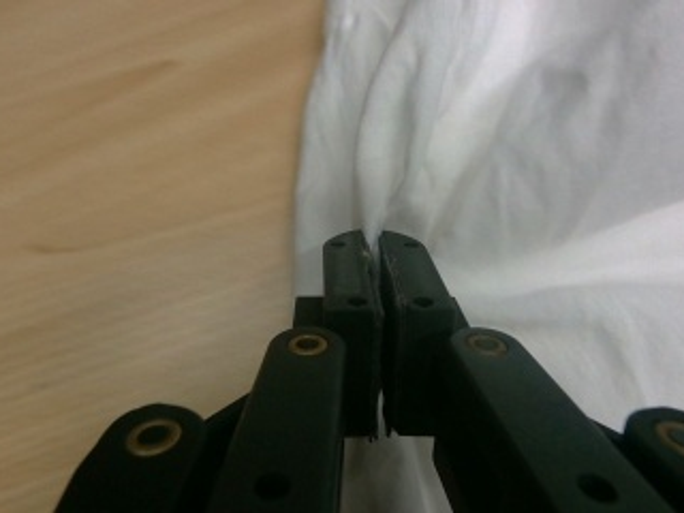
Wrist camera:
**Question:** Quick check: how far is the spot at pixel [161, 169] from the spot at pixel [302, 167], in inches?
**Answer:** 1.8

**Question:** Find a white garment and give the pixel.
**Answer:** [561, 161]

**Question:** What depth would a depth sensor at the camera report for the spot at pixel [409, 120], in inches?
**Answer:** 5.0

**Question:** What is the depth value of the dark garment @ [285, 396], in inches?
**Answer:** Can't see any dark garment.

